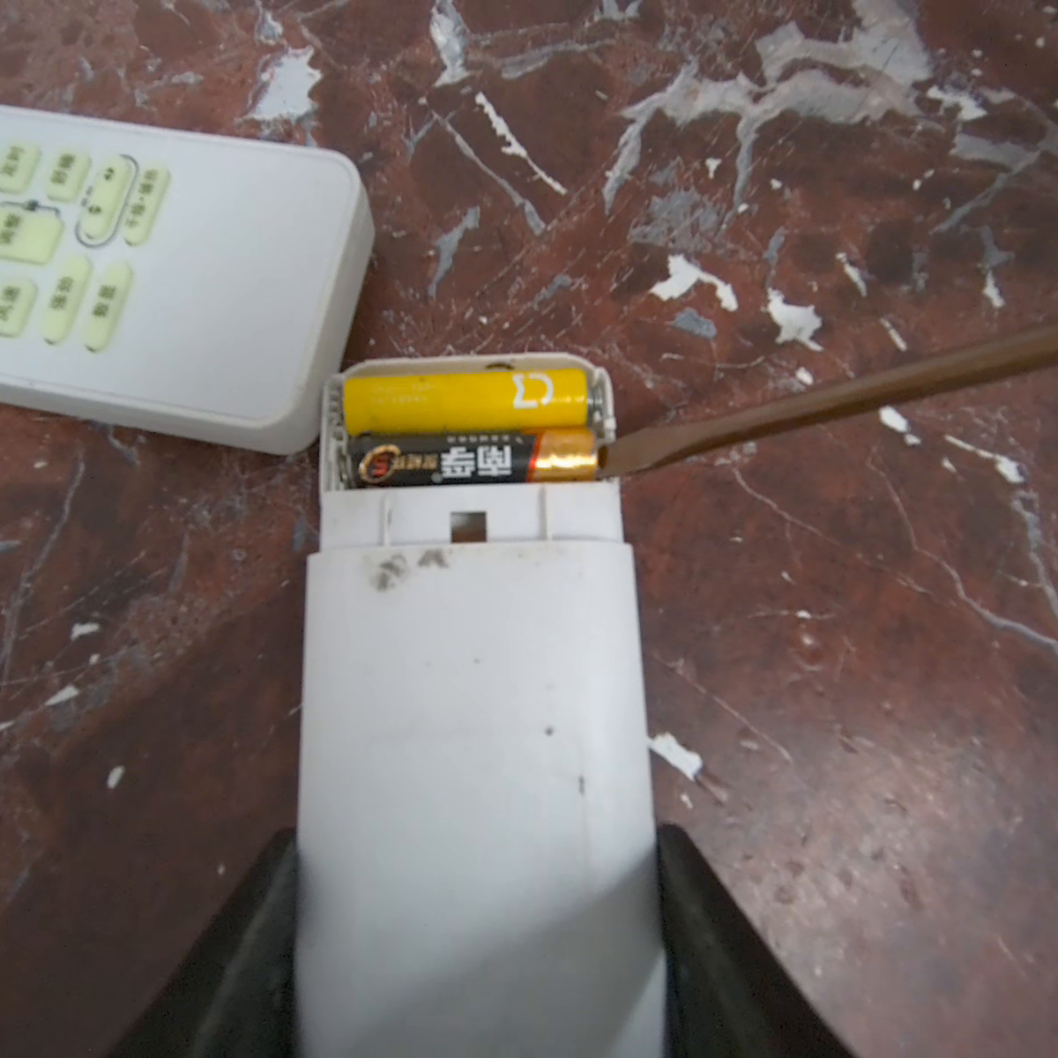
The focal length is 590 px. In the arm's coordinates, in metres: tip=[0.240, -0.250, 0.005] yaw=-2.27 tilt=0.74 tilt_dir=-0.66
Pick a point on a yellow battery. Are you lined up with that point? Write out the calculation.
Yellow battery: pixel (465, 395)
Where the gripper would land if lowered vertically: (483, 870)
Gap right in the picture ≈ -0.002 m
Gap up in the picture ≈ 0.071 m
Picture right, in the arm's axes = (cos(yaw), sin(yaw)) = (cos(-2.27), sin(-2.27)) = (-0.644, -0.765)
Picture up, in the arm's axes = (-sin(yaw), cos(yaw)) = (0.765, -0.644)
Move = gap right · picture right + gap up · picture up = -0.002 · (-0.644, -0.765) + 0.071 · (0.765, -0.644) = (0.056, -0.044) m
Goal = tip + move = (0.240, -0.250) + (0.056, -0.044) = (0.296, -0.294) m
Length of the move = √(0.056² + (-0.044)²) = 0.071 m
Lined up (within 0.02 m)? 0.071 ≥ 0.02, so no
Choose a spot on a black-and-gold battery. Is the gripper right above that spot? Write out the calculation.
Black-and-gold battery: pixel (470, 459)
Where the gripper would land if lowered vertically: (483, 870)
Gap right in the picture ≈ -0.001 m
Gap up in the picture ≈ 0.060 m
Picture right, in the arm's axes = (cos(yaw), sin(yaw)) = (cos(-2.27), sin(-2.27)) = (-0.644, -0.765)
Picture up, in the arm's axes = (-sin(yaw), cos(yaw)) = (0.765, -0.644)
Move = gap right · picture right + gap up · picture up = -0.001 · (-0.644, -0.765) + 0.060 · (0.765, -0.644) = (0.047, -0.038) m
Goal = tip + move = (0.240, -0.250) + (0.047, -0.038) = (0.287, -0.288) m
Length of the move = √(0.047² + (-0.038)²) = 0.060 m
Lined up (within 0.02 m)? 0.060 ≥ 0.02, so no
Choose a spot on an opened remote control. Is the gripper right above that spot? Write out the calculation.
Opened remote control: pixel (470, 686)
Where the gripper would land if lowered vertically: (483, 870)
Gap right in the picture ≈ -0.001 m
Gap up in the picture ≈ 0.026 m
Picture right, in the arm's axes = (cos(yaw), sin(yaw)) = (cos(-2.27), sin(-2.27)) = (-0.644, -0.765)
Picture up, in the arm's axes = (-sin(yaw), cos(yaw)) = (0.765, -0.644)
Move = gap right · picture right + gap up · picture up = -0.001 · (-0.644, -0.765) + 0.026 · (0.765, -0.644) = (0.021, -0.016) m
Goal = tip + move = (0.240, -0.250) + (0.021, -0.016) = (0.261, -0.266) m
Length of the move = √(0.021² + (-0.016)²) = 0.026 m
Lined up (within 0.02 m)? 0.026 ≥ 0.02, so no
